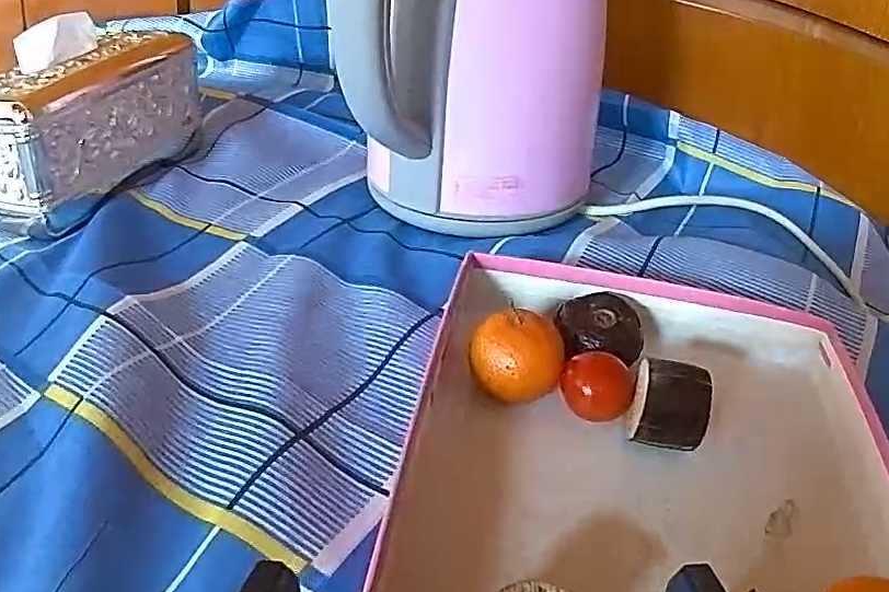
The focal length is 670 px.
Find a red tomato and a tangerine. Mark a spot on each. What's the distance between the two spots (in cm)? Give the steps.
Red tomato: pixel (596, 386), depth: about 25.5 cm
Tangerine: pixel (516, 353), depth: about 25.5 cm
Offset across the image: about 3.3 cm
Depth offset = 25.5 - 25.5 = 0.0 cm
Straight-line distance = sqrt(offset across the image^2 + depth offset^2) = sqrt(3.3^2 + 0.0^2) = 3.3 cm
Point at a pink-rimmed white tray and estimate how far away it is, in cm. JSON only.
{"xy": [705, 309], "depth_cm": 30.8}
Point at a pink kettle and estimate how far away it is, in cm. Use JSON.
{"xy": [486, 25], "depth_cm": 30.1}
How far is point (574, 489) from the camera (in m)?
0.24
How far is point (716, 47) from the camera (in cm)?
45.3
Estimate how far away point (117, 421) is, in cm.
23.4
